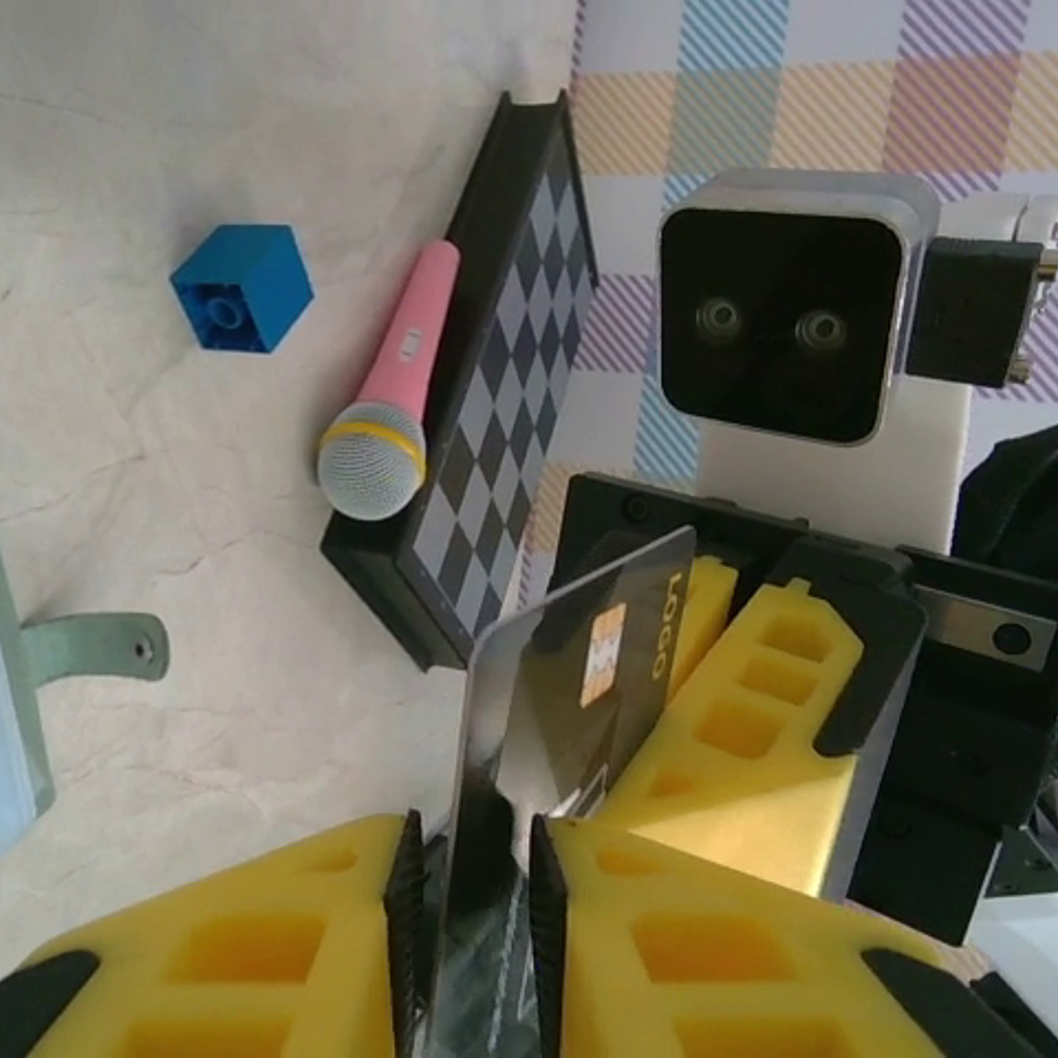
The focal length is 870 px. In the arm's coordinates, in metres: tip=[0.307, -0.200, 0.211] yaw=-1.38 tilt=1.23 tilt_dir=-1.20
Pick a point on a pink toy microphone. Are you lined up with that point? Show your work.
Pink toy microphone: pixel (391, 393)
Spot straight below the gripper: left of the image
Offset right in the image ~ 0.313 m
Offset up in the image ~ 0.006 m
Image right, in the arm's axes = (cos(yaw), sin(yaw)) = (cos(-1.38), sin(-1.38)) = (0.190, -0.982)
Image up, in the arm's axes = (-sin(yaw), cos(yaw)) = (0.982, 0.190)
Move = offset right * image right + offset up * image up = 0.313 * (0.190, -0.982) + 0.006 * (0.982, 0.190) = (0.065, -0.306) m
Target = tip + move = (0.307, -0.200) + (0.065, -0.306) = (0.372, -0.506) m
Length of the move = sqrt(0.065**2 + (-0.306)**2) = 0.313 m
Lined up (within 0.02 m)? 0.313 >= 0.02, so no
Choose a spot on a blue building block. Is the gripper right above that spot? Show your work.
Blue building block: pixel (243, 287)
Spot straight below the gripper: left of the image
Offset right in the image ~ 0.193 m
Offset up in the image ~ 0.057 m
Image right, in the arm's axes = (cos(yaw), sin(yaw)) = (cos(-1.38), sin(-1.38)) = (0.190, -0.982)
Image up, in the arm's axes = (-sin(yaw), cos(yaw)) = (0.982, 0.190)
Move = offset right * image right + offset up * image up = 0.193 * (0.190, -0.982) + 0.057 * (0.982, 0.190) = (0.093, -0.179) m
Target = tip + move = (0.307, -0.200) + (0.093, -0.179) = (0.400, -0.379) m
Length of the move = sqrt(0.093**2 + (-0.179)**2) = 0.202 m
Lined up (within 0.02 m)? 0.202 >= 0.02, so no
